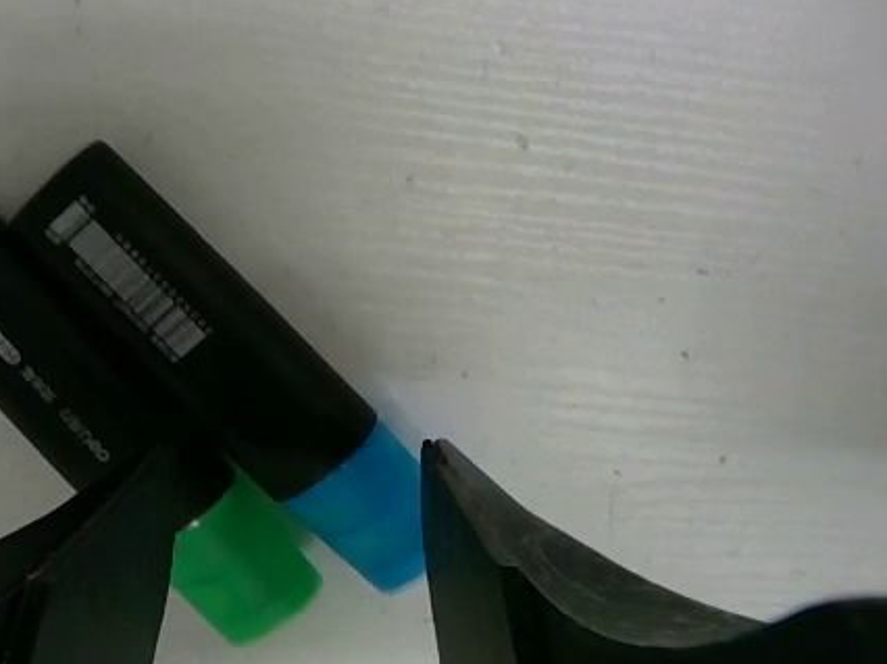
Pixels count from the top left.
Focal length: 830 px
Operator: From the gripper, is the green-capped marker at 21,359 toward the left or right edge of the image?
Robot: left
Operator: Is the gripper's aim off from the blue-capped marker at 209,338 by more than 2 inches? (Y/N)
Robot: N
